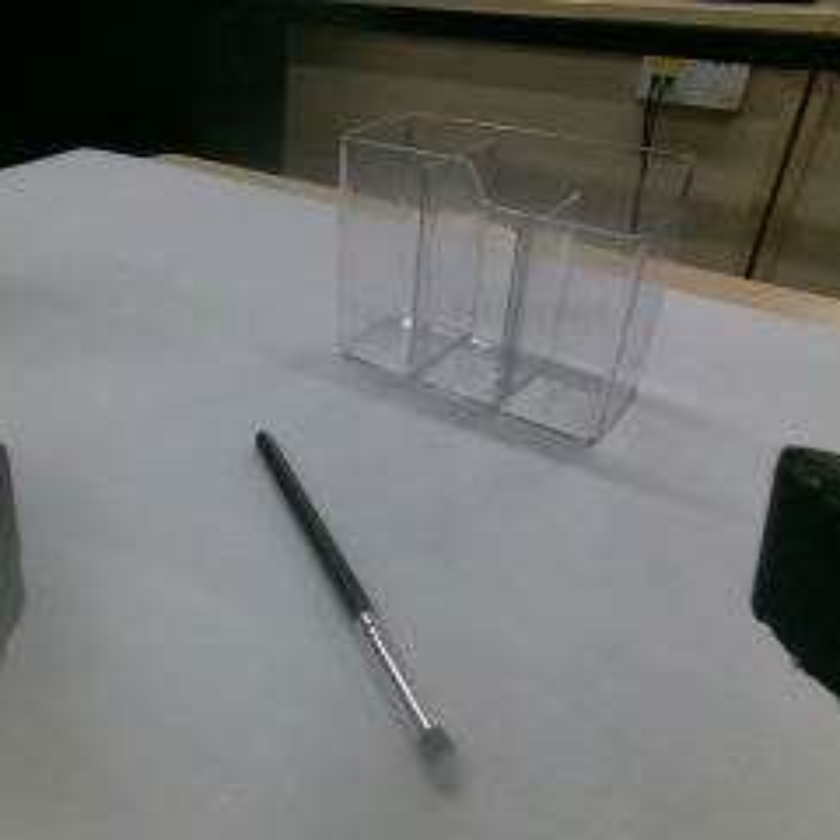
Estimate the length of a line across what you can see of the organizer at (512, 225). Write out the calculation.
Physical size ≈ 11.4 cm
Edges: (479, 399), (521, 129)
Apparent size = √((521 - 479)² + (399 - 129)²) = 273 px
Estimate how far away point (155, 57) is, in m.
1.120
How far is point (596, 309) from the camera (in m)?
0.270
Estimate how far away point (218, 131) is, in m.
1.299
